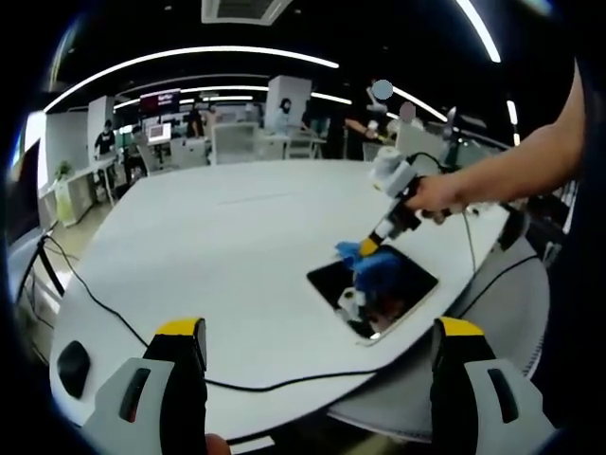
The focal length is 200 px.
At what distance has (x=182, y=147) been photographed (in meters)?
2.191

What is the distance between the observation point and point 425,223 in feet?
1.983

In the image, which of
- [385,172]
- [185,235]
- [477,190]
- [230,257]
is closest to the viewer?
[477,190]

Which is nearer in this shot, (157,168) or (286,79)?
(157,168)

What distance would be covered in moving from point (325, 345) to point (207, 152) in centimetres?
283.4

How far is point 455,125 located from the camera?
5.260 ft

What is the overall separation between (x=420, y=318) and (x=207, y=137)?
300.6cm

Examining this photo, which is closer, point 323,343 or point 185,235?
point 323,343

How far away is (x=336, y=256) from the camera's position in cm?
40.0

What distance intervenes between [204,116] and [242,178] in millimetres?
4255

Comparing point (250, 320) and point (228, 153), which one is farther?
point (228, 153)

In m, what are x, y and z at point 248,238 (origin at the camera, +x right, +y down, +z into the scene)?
(-0.143, 0.014, 0.421)

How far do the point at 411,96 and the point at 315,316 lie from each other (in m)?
5.637

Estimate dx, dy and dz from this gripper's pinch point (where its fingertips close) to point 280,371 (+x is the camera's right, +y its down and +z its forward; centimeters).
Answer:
(-3.6, 11.0, 6.6)

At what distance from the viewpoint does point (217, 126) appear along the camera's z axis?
59.24 inches

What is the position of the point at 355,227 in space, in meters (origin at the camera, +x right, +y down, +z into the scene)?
(0.106, -0.010, 0.514)

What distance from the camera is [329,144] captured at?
10.746 feet

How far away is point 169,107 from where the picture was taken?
1.798m

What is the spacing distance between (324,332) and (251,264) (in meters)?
0.180

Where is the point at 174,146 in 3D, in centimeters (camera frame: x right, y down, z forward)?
(-199.5, -121.6, 217.1)

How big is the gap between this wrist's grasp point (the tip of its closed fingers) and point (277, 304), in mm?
172

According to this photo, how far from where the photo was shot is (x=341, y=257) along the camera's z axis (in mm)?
392

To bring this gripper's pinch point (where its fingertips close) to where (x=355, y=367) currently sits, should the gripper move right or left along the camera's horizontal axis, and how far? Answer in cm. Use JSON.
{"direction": "right", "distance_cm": 5.3}

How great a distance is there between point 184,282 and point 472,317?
52.4cm

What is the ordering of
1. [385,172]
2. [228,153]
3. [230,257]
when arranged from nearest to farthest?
[385,172], [230,257], [228,153]

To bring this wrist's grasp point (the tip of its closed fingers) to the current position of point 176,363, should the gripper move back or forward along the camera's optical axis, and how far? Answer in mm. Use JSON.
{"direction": "back", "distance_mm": 67}

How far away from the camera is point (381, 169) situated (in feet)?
0.992
